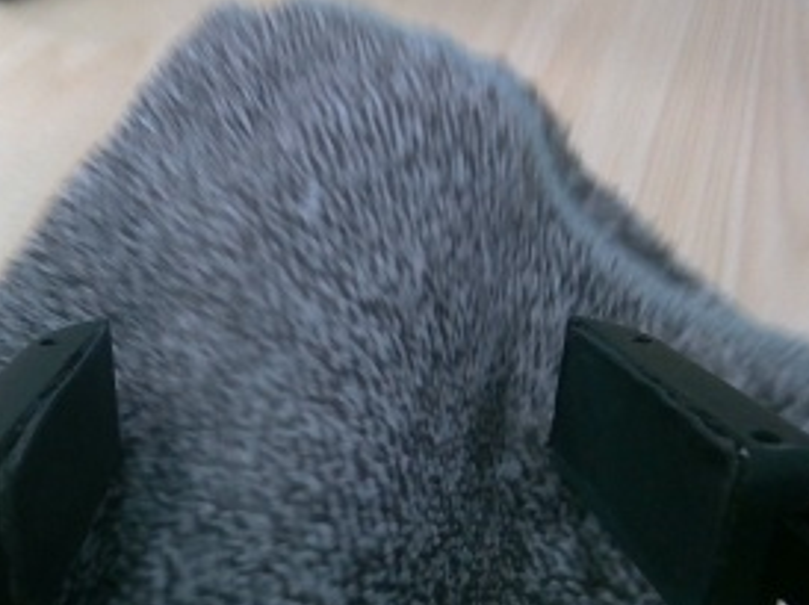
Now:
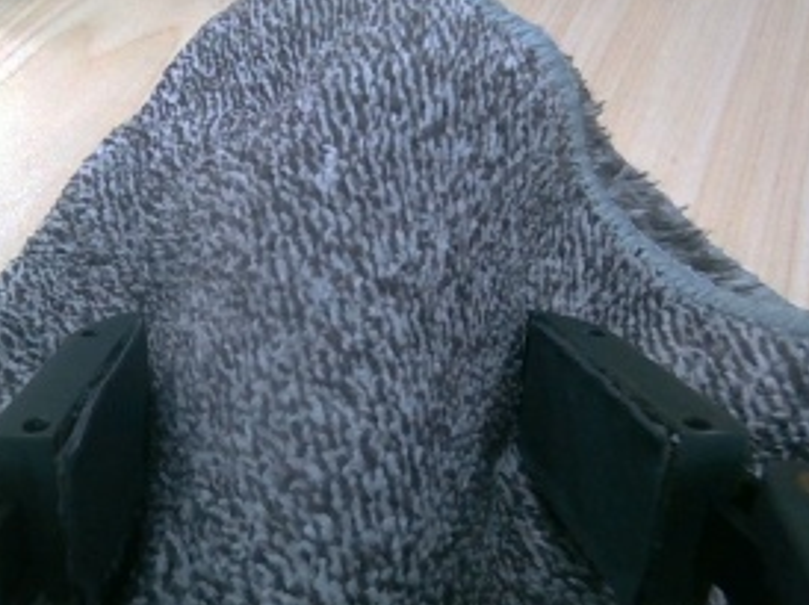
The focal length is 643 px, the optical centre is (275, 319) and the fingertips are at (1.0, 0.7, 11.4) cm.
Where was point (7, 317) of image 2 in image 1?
out of view
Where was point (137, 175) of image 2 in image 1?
[118, 201]
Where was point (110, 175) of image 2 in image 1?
[90, 200]
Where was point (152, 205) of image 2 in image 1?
[133, 230]
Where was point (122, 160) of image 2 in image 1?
[103, 186]
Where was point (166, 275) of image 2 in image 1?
[143, 297]
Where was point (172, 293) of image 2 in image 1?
[149, 314]
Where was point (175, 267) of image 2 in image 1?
[154, 289]
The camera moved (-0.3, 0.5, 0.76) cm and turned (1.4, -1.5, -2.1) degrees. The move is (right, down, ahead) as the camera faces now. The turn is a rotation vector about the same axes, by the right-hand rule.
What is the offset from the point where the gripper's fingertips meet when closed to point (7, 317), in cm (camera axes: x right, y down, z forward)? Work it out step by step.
In image 1: out of view, so can't triangulate
Depth ~ 10.9 cm
Right of the camera = (x - centre x) * depth / focal length = (7 - 275) * 10.9 / 643 = -4.5 cm
Down from the camera = (y - centre y) * depth / focal length = (317 - 319) * 10.9 / 643 = 0.0 cm
Offset = (right, down, depth) - fingertips = (-4.5, 0.0, 10.9) - (1.0, 0.7, 11.4) = (-5.5, -0.7, -0.5) cm
Is that point where the fingertips would close? no
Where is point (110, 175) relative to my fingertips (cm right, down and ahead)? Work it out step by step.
In image 1: (90, 200)
Lens distortion: small
With the camera's turn undone = (90, 200) rotated by (-1.4, 1.5, 2.1) degrees = (113, 211)
Shift in y = 211 - 175 = 36 px
Pixels from centre = 211 - 319 = -108 px
Depth = (focal length * move down - pixels from centre * move ahead) / shift = (643 * 0.5 - (-108) * 0.76) / 36 = (321.5 - (-82.08)) / 36 = 403.58 / 36 = 11.2 cm
Right of the camera = (x - centre x) * depth / focal length = (110 - 275) * 11.2 / 643 = -2.9 cm
Down from the camera = (y - centre y) * depth / focal length = (175 - 319) * 11.2 / 643 = -2.5 cm
Offset = (right, down, depth) - fingertips = (-2.9, -2.5, 11.2) - (1.0, 0.7, 11.4) = (-3.9, -3.2, -0.2) cm
Is that point where the fingertips would close? no
